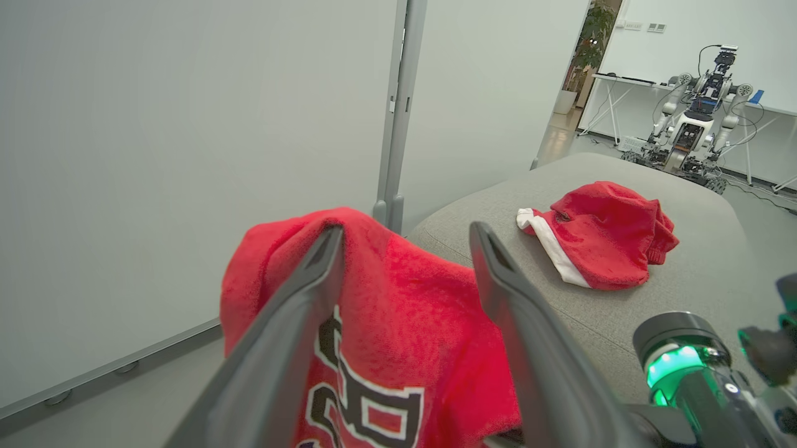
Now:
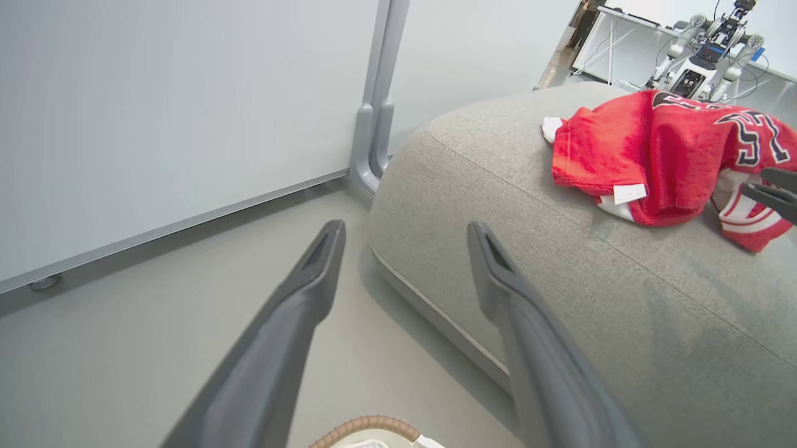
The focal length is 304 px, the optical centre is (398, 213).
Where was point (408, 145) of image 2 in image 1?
[410, 239]
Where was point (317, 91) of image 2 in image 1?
[340, 197]
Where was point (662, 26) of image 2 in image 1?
[657, 83]
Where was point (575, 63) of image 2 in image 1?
[580, 125]
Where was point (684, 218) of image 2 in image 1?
[628, 289]
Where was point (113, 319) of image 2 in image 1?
[179, 394]
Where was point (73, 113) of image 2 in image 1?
[170, 237]
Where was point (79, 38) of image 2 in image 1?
[179, 189]
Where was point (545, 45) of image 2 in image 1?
[536, 125]
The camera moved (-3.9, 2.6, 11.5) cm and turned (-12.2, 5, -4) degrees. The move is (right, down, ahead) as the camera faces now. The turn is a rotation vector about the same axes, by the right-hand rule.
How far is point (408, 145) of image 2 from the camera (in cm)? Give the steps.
Same point in image 1: (410, 239)
Lens distortion: small
Without the rotation = (410, 239) rotated by (12.2, -5, 4) degrees = (384, 174)
Parallax in y = 174 - 145 = 29 px
Pixels from centre = 174 - 213 = -39 px
Depth = (focal length · move down - pixels from centre · move ahead) / parallax = (304 · 2.6 - (-39) · 11.5) / 29 = (790.4 - (-448.5)) / 29 = 1238.9 / 29 = 42.7 cm
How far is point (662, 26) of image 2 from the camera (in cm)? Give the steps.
Same point in image 1: (657, 83)
Lens distortion: too large to triangulate
Depth by eye ≈ 260.0 cm
